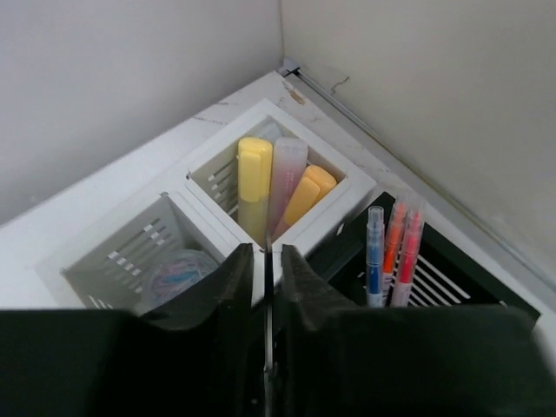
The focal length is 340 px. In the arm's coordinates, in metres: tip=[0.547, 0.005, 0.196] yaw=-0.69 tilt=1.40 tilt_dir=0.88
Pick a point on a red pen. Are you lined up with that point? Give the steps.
Red pen: pixel (410, 248)
Going straight down, the gripper lands at: (273, 328)
Error right in the image ≈ 0.081 m
Error up in the image ≈ 0.020 m
Image right, in the arm's axes = (cos(yaw), sin(yaw)) = (cos(-0.69), sin(-0.69)) = (0.771, -0.637)
Image up, in the arm's axes = (-sin(yaw), cos(yaw)) = (0.637, 0.771)
Move = error right × image right + error up × image up = 0.081 × (0.771, -0.637) + 0.020 × (0.637, 0.771) = (0.075, -0.036) m
New position = tip + move = (0.547, 0.005) + (0.075, -0.036) = (0.622, -0.031) m
Distance to move = √(0.075² + (-0.036)²) = 0.083 m
Lined up (within 0.02 m)? 0.083 ≥ 0.02, so no
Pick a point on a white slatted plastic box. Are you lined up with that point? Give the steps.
White slatted plastic box: pixel (326, 147)
Going straight down, the gripper lands at: (273, 328)
Error right in the image ≈ 0.037 m
Error up in the image ≈ 0.094 m
Image right, in the arm's axes = (cos(yaw), sin(yaw)) = (cos(-0.69), sin(-0.69)) = (0.771, -0.637)
Image up, in the arm's axes = (-sin(yaw), cos(yaw)) = (0.637, 0.771)
Move = error right × image right + error up × image up = 0.037 × (0.771, -0.637) + 0.094 × (0.637, 0.771) = (0.088, 0.049) m
New position = tip + move = (0.547, 0.005) + (0.088, 0.049) = (0.635, 0.054) m
Distance to move = √(0.088² + 0.049²) = 0.101 m
Lined up (within 0.02 m)? 0.101 ≥ 0.02, so no
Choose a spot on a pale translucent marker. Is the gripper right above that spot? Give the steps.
Pale translucent marker: pixel (285, 177)
Going straight down, the gripper lands at: (273, 328)
Error right in the image ≈ 0.009 m
Error up in the image ≈ 0.080 m
Image right, in the arm's axes = (cos(yaw), sin(yaw)) = (cos(-0.69), sin(-0.69)) = (0.771, -0.637)
Image up, in the arm's axes = (-sin(yaw), cos(yaw)) = (0.637, 0.771)
Move = error right × image right + error up × image up = 0.009 × (0.771, -0.637) + 0.080 × (0.637, 0.771) = (0.058, 0.056) m
New position = tip + move = (0.547, 0.005) + (0.058, 0.056) = (0.605, 0.061) m
Distance to move = √(0.058² + 0.056²) = 0.081 m
Lined up (within 0.02 m)? 0.081 ≥ 0.02, so no
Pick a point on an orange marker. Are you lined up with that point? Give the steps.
Orange marker: pixel (304, 195)
Going straight down, the gripper lands at: (273, 328)
Error right in the image ≈ 0.022 m
Error up in the image ≈ 0.061 m
Image right, in the arm's axes = (cos(yaw), sin(yaw)) = (cos(-0.69), sin(-0.69)) = (0.771, -0.637)
Image up, in the arm's axes = (-sin(yaw), cos(yaw)) = (0.637, 0.771)
Move = error right × image right + error up × image up = 0.022 × (0.771, -0.637) + 0.061 × (0.637, 0.771) = (0.056, 0.033) m
New position = tip + move = (0.547, 0.005) + (0.056, 0.033) = (0.603, 0.038) m
Distance to move = √(0.056² + 0.033²) = 0.065 m
Lined up (within 0.02 m)? 0.065 ≥ 0.02, so no
